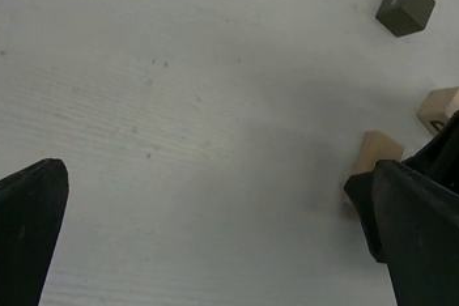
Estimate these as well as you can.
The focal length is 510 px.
Gripper shoves the beige cube at pixel (x=441, y=103) sideways, camera view: which way does it go, left or right?
right
Moving your eyes downward from the top of the picture, which do you hit first: the beige cube at pixel (x=441, y=103) or the dark grey-brown cube at pixel (x=407, y=8)?
the dark grey-brown cube
